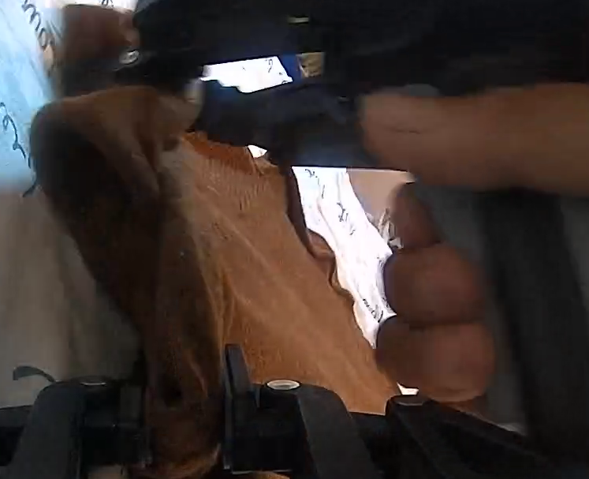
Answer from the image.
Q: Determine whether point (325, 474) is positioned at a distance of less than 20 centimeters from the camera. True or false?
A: true
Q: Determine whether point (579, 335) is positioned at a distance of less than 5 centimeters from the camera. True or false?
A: false
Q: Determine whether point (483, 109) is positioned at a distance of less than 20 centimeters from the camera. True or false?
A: true
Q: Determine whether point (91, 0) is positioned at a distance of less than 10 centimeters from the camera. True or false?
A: false
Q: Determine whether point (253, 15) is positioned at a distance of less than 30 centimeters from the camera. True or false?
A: true
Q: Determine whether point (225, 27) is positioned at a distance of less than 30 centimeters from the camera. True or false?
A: true
